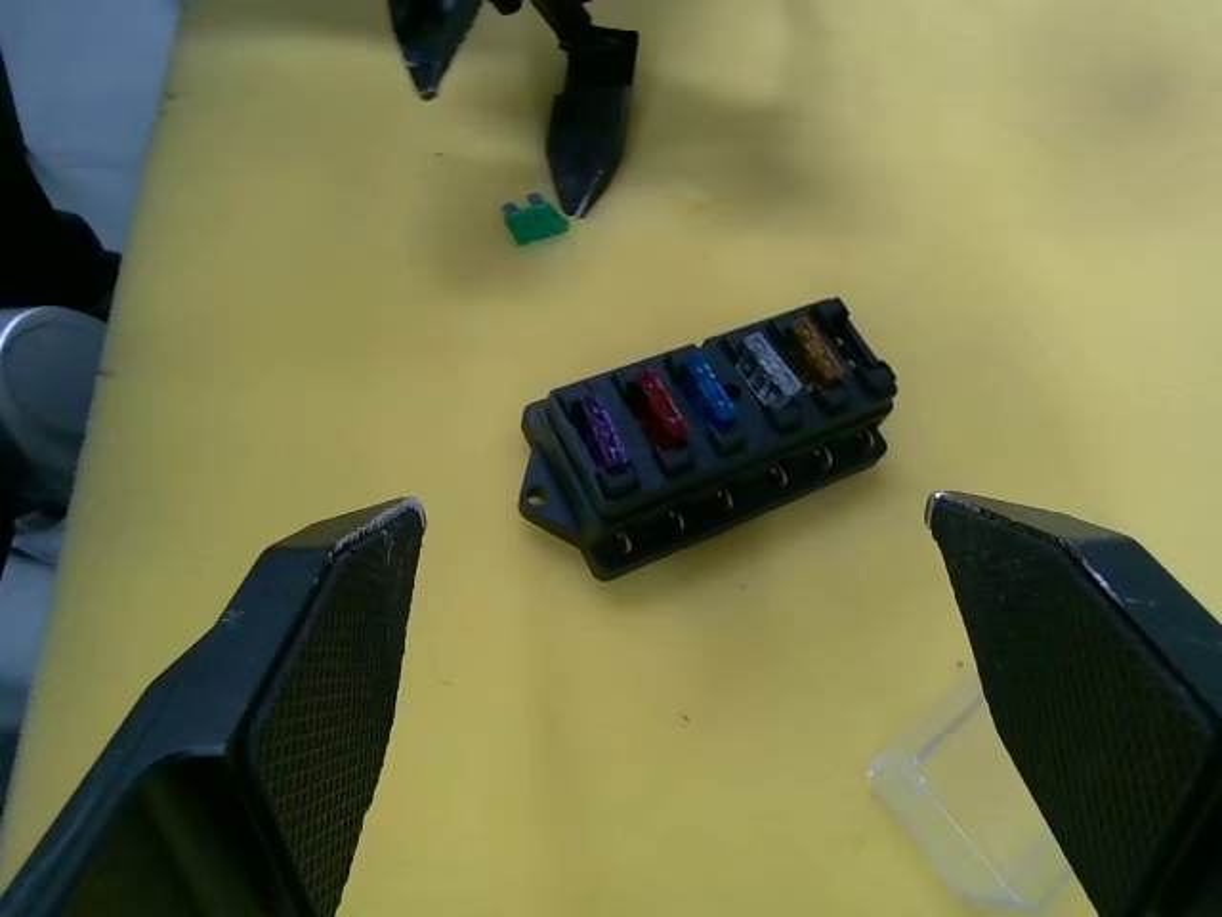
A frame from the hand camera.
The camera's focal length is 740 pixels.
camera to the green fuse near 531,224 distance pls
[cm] 23.5
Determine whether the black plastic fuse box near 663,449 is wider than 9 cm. No
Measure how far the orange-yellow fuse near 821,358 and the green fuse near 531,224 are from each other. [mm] 104
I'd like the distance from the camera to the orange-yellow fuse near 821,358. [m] 0.190
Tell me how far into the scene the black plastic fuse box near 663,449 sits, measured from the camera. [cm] 17.4
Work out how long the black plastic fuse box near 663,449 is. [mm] 101
